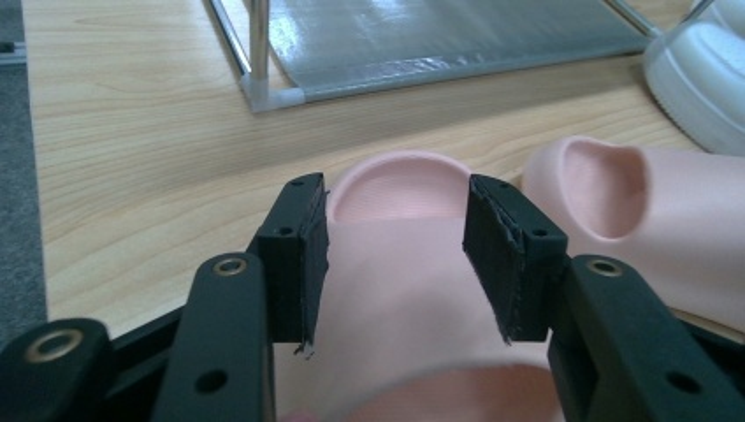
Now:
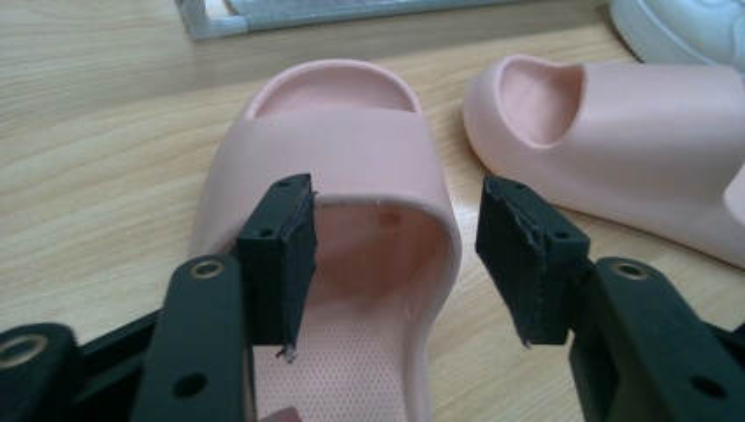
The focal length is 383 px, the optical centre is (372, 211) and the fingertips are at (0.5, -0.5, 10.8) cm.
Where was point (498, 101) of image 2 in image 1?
[561, 186]
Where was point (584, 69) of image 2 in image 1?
[642, 155]
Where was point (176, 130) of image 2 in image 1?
[242, 214]
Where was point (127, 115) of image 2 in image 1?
[194, 198]
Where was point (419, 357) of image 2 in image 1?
out of view
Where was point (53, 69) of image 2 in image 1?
[121, 148]
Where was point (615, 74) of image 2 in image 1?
[678, 165]
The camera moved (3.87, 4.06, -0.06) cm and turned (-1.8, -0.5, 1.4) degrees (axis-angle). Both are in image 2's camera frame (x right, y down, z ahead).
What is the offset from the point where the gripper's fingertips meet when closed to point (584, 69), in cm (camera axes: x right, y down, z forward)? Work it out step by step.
In image 1: (642, 155)
Lens distortion: small
Corrected for the turn = (642, 155) rotated by (1.8, 0.5, -1.4) degrees = (647, 136)
Disparity in y = 136 − 69 = 67 px
Pixels from centre = 136 − 211 = -75 px
Depth = (focal length × move down − pixels from centre × move ahead) ÷ disparity = (383 × 4.06 − (-75) × (-0.06)) ÷ 67 = (1554.98 − 4.5) ÷ 67 = 1550.48 ÷ 67 = 23.1 cm
Right of the camera = (x − centre x) × depth ÷ focal length = (584 − 372) × 23.1 ÷ 383 = 12.8 cm
Down from the camera = (y − centre y) × depth ÷ focal length = (69 − 211) × 23.1 ÷ 383 = -8.6 cm
From the fingertips = (right, down, depth) − fingertips = (12.8, -8.6, 23.1) − (0.5, -0.5, 10.8) = (12.3, -8.1, 12.3) cm
Between the fingers? no
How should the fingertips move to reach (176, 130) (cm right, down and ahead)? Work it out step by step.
In image 1: (242, 214)
Lens distortion: small
Corrected for the turn = (242, 214) rotated by (1.8, 0.5, -1.4) degrees = (246, 205)
Disparity in y = 205 − 130 = 75 px
Pixels from centre = 205 − 211 = -6 px
Depth = (focal length × move down − pixels from centre × move ahead) ÷ disparity = (383 × 4.06 − (-6) × (-0.06)) ÷ 75 = (1554.98 − 0.36) ÷ 75 = 1554.62 ÷ 75 = 20.7 cm
Right of the camera = (x − centre x) × depth ÷ focal length = (176 − 372) × 20.7 ÷ 383 = -10.6 cm
Down from the camera = (y − centre y) × depth ÷ focal length = (130 − 211) × 20.7 ÷ 383 = -4.4 cm
From the fingertips = (right, down, depth) − fingertips = (-10.6, -4.4, 20.7) − (0.5, -0.5, 10.8) = (-11.1, -3.9, 9.9) cm
Between the fingers? no
